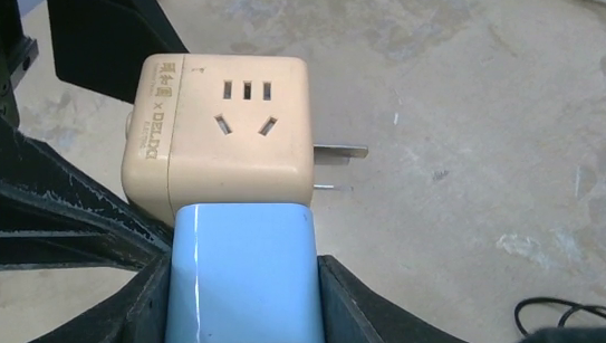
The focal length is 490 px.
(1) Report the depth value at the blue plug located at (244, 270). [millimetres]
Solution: 127 mm.
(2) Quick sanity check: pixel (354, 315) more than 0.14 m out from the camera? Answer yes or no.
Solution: No.
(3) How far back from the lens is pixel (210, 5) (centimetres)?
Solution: 45.5 cm.
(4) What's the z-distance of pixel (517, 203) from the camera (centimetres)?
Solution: 29.5 cm.
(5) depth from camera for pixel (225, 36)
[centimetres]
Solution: 43.0 cm.
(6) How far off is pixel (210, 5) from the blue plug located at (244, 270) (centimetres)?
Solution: 38.3 cm.
